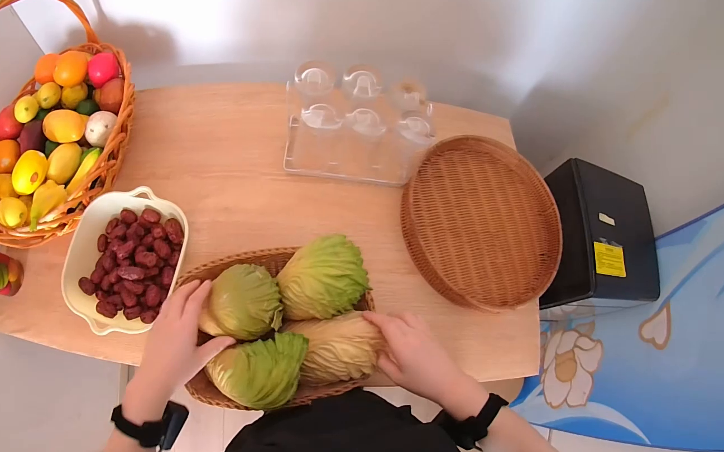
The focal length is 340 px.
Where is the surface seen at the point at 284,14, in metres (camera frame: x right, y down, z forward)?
(-0.156, -0.497, 0.676)

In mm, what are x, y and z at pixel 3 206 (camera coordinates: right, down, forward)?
(-582, -53, 330)

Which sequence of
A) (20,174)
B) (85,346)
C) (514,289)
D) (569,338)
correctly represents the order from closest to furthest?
(20,174), (85,346), (514,289), (569,338)

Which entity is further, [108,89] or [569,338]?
[569,338]

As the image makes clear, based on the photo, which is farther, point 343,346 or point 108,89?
point 108,89

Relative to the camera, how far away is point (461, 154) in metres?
0.716

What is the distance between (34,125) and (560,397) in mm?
1618

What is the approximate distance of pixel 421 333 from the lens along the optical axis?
418mm

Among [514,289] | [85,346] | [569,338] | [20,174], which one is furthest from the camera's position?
[569,338]

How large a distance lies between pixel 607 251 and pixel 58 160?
105.3cm

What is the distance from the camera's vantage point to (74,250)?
1.398 ft

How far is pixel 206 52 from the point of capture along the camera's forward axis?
713mm

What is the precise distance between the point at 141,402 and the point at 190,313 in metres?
0.129

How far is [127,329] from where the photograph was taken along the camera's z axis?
1.401 feet

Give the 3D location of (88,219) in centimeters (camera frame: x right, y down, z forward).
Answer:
(-45.9, -2.2, 44.7)

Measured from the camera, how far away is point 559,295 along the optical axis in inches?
24.52

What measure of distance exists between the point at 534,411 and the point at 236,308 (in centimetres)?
118.0

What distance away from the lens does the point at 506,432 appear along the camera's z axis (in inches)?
13.02

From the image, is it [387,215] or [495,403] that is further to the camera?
[387,215]

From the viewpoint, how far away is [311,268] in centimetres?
42.9

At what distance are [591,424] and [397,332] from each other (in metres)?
0.863

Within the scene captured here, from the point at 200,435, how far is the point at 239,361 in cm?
109.3

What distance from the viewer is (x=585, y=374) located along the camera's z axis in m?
0.848
